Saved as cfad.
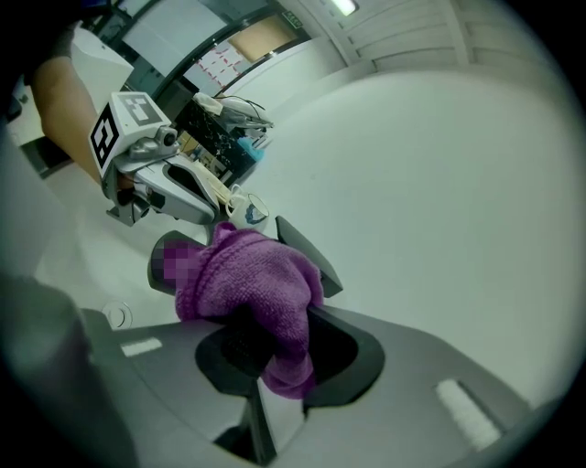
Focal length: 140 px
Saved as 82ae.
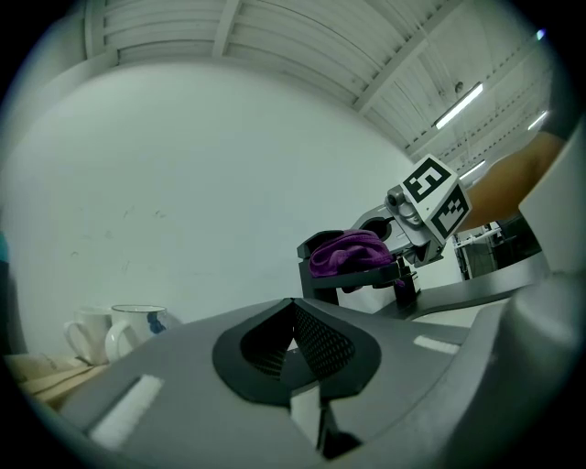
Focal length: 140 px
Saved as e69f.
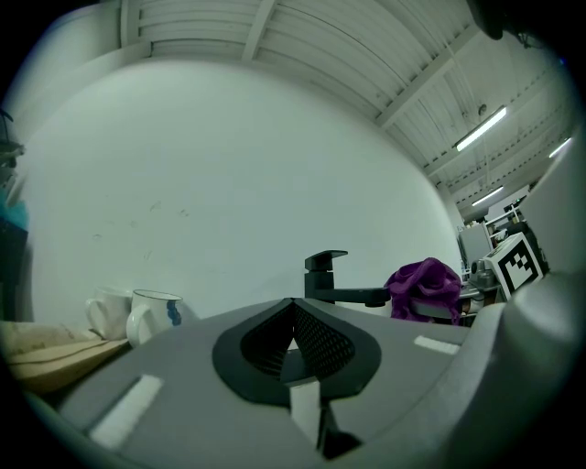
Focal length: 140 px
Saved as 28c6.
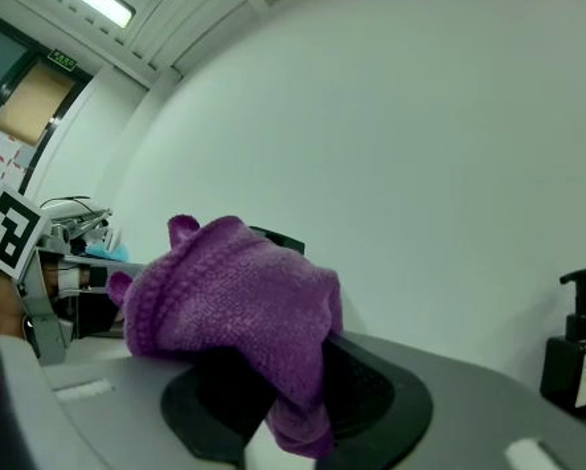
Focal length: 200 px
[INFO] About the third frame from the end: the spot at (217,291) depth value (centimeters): 19.5
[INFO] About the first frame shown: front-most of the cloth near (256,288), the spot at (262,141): cloth near (256,288)
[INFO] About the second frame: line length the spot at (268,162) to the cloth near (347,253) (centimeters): 31.7
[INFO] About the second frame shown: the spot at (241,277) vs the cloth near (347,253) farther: spot at (241,277)
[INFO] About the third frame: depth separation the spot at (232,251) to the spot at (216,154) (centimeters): 5.9
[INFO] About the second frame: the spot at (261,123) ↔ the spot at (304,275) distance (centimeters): 51.4
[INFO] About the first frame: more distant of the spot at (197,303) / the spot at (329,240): spot at (329,240)
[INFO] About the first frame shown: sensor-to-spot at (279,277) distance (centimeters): 8.5
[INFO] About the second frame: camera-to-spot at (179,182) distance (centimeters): 22.6
